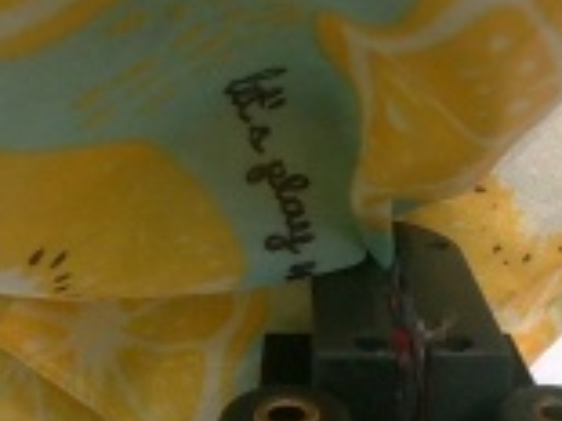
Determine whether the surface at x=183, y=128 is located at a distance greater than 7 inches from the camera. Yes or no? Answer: no
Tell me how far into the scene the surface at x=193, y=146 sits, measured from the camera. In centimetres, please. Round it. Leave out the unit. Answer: 8
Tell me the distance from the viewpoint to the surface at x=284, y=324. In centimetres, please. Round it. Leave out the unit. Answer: 11
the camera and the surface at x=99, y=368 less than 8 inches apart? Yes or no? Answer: yes
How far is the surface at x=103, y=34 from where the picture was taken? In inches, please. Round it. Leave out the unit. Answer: 3
